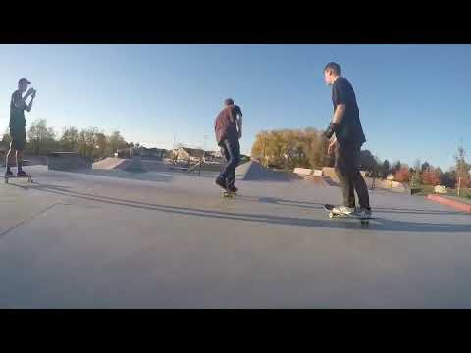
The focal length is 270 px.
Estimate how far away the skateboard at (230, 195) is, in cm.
385.7
